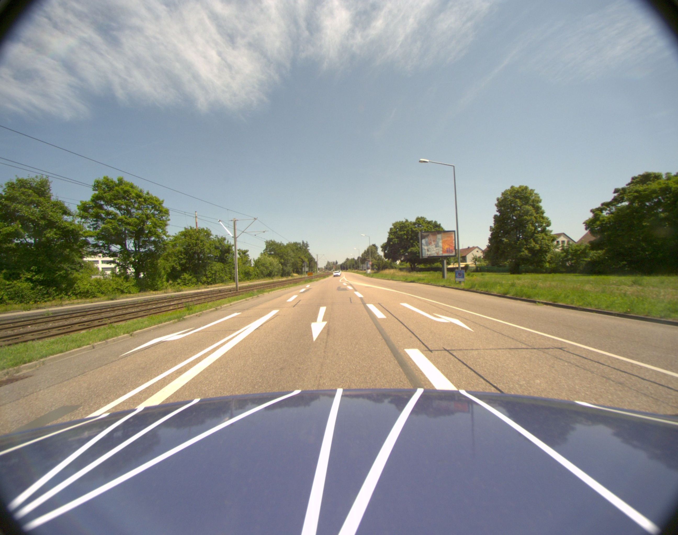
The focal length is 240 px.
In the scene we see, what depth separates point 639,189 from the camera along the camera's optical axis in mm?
25608

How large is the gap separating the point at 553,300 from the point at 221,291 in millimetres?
26151

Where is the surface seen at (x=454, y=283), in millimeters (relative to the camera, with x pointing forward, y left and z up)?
(20482, -9806, -1131)

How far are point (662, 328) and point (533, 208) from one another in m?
40.0

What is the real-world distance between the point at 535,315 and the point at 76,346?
1387 cm

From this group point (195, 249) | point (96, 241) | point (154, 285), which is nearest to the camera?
point (96, 241)

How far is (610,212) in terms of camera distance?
28.0m

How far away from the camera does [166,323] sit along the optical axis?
8428mm

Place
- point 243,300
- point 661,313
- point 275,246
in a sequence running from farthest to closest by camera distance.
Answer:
point 275,246, point 243,300, point 661,313

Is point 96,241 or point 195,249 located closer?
point 96,241

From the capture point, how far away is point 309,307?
11254 mm

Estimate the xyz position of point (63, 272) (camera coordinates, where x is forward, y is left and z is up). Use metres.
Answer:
(17.89, 20.82, -0.16)

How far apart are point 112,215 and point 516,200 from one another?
52.5 meters

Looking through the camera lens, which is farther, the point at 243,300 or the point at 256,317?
the point at 243,300

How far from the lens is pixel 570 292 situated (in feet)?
37.5

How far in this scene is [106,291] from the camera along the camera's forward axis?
69.3 feet

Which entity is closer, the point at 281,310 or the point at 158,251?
the point at 281,310

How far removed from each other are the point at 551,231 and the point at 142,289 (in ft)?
188

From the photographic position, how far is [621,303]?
8.64 m

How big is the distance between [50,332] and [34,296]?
1356cm

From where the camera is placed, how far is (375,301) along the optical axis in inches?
498

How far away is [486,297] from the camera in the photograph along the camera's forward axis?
1348 centimetres

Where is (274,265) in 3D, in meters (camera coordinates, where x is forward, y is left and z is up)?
(62.61, 17.29, 1.18)
